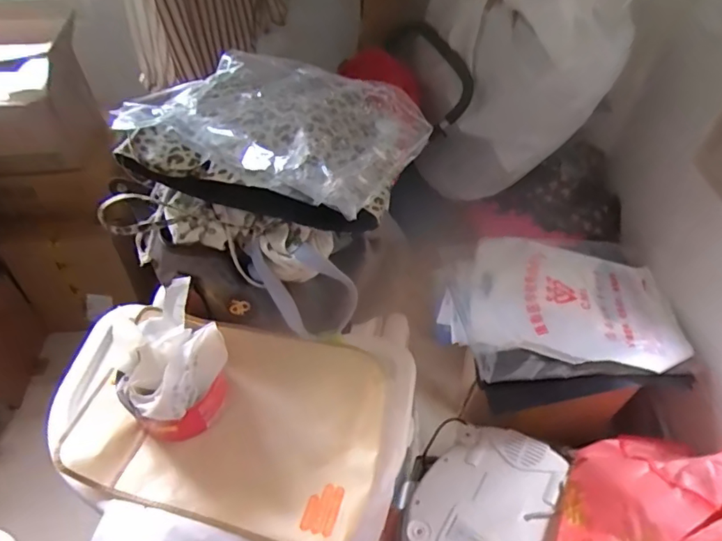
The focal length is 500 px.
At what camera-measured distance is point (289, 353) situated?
74.0cm

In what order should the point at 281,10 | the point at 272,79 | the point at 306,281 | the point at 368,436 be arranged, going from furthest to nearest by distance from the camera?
the point at 281,10 > the point at 272,79 > the point at 306,281 > the point at 368,436

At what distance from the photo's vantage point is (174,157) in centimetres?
72.2

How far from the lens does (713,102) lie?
1011mm

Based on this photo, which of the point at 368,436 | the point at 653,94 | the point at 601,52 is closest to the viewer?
the point at 368,436

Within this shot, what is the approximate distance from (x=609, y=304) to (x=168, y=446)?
912mm

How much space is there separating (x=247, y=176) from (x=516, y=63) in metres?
0.684

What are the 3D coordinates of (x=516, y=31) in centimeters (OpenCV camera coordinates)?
(31.9, -48.9, 103.0)

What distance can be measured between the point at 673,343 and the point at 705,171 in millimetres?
370

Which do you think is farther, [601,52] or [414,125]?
[601,52]

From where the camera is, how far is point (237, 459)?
0.698 metres

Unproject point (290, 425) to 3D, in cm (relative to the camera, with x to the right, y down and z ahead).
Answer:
(-9.9, 21.7, 70.3)

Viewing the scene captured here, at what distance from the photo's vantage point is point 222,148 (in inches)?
28.42

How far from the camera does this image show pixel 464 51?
1.158m

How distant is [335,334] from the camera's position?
2.483ft

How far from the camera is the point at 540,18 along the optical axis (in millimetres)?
992

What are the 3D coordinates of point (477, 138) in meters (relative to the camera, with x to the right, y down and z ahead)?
(0.266, -0.303, 1.153)

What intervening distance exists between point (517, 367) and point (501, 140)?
1.648ft

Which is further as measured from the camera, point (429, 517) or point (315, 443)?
point (429, 517)

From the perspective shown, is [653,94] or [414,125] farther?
[653,94]

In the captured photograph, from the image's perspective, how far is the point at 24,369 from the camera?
164.4 centimetres

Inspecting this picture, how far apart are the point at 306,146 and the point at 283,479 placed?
1.516 ft

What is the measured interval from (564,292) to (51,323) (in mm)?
1606
